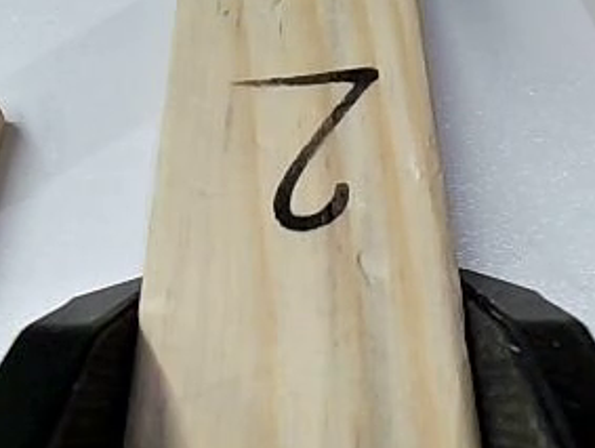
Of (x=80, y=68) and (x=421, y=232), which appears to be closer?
(x=421, y=232)

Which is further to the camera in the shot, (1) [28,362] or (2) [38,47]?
(2) [38,47]

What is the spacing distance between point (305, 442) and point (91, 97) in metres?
0.089

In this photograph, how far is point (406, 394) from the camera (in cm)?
7.5

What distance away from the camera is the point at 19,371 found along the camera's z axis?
6.9 cm

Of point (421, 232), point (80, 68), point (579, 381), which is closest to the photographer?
point (579, 381)

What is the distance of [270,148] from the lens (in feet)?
0.323

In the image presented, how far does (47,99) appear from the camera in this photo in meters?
0.132

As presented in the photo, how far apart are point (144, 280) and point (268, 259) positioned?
1.7 centimetres

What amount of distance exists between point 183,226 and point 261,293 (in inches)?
0.65

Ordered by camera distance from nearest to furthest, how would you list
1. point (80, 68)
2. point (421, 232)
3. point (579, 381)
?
1. point (579, 381)
2. point (421, 232)
3. point (80, 68)

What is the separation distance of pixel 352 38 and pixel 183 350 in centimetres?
5.8

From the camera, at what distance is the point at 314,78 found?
10.4cm

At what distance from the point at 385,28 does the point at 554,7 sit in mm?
54

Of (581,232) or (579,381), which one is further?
(581,232)

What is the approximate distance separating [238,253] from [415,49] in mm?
45

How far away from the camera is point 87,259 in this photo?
4.51 inches

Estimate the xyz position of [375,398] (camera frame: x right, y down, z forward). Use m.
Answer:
(0.009, 0.021, 0.075)

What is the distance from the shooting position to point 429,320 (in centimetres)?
7.9

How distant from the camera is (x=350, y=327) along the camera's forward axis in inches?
3.16

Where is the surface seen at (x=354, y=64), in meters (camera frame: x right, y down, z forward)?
(0.009, -0.026, 0.104)

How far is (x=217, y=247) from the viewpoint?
0.090 m

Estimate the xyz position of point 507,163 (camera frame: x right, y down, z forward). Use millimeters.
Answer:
(39, -11, 118)
